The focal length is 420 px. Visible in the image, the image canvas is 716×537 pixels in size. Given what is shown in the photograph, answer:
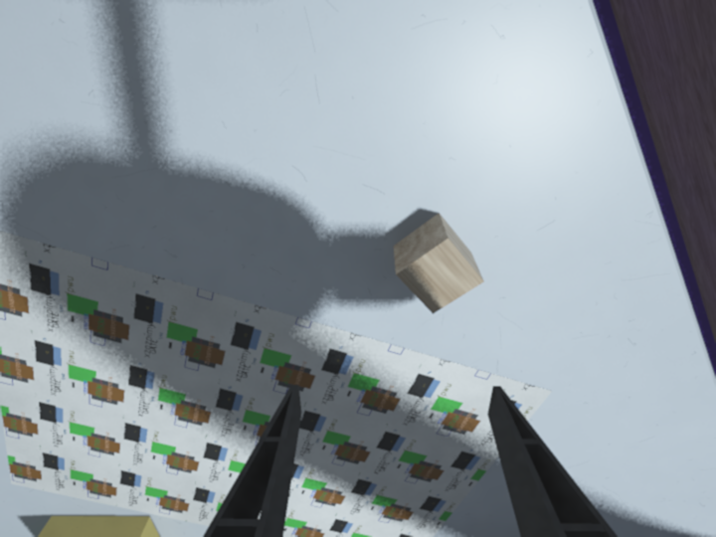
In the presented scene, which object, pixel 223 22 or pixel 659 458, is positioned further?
pixel 659 458

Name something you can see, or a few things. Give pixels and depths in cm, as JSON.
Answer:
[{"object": "cube", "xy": [436, 265], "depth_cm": 16.3}]

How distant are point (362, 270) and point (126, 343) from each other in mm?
134

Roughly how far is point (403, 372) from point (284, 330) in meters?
0.068

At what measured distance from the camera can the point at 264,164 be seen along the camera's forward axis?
0.171 m

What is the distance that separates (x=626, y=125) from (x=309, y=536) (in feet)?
1.076

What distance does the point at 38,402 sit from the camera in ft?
0.813

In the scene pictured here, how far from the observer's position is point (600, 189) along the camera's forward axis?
17.2 cm

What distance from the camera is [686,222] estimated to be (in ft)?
2.602

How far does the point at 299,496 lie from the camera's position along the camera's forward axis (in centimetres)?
28.7

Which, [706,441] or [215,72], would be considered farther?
[706,441]

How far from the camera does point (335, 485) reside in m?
0.279

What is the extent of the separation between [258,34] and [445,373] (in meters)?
0.180

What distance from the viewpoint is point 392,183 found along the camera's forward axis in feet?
0.569

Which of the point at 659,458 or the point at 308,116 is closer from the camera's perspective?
the point at 308,116

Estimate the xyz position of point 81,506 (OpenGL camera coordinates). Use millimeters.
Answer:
(-201, -173, -302)

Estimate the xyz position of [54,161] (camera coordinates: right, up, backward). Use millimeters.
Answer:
(-127, 45, -174)

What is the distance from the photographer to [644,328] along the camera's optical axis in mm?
206
